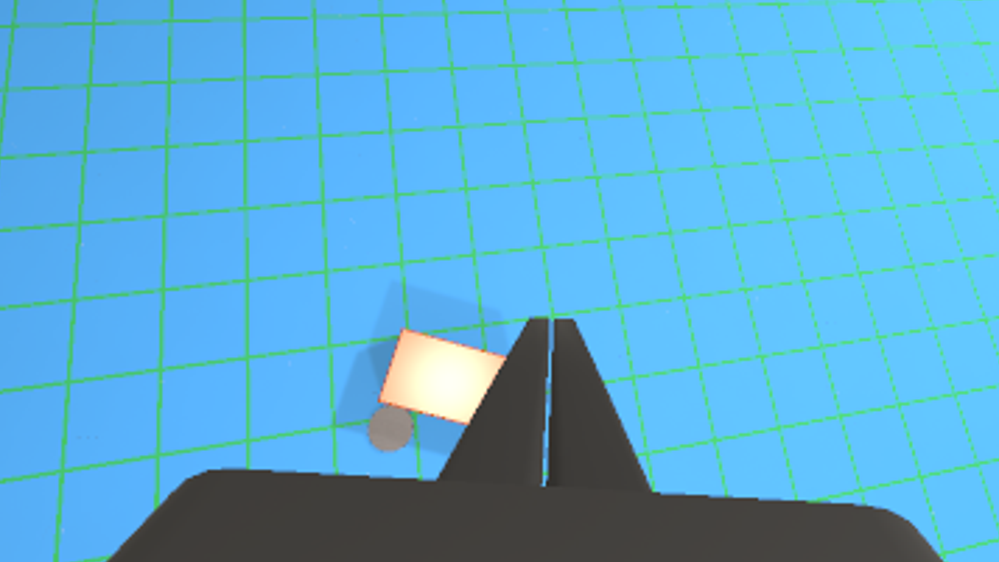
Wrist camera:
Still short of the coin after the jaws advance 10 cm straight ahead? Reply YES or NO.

YES.

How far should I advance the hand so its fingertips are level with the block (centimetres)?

14.7

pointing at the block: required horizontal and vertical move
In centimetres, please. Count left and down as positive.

6.7, 9.8

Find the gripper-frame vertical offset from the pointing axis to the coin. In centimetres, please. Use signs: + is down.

13.4

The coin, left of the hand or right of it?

left

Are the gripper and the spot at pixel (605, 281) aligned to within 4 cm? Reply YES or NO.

NO.

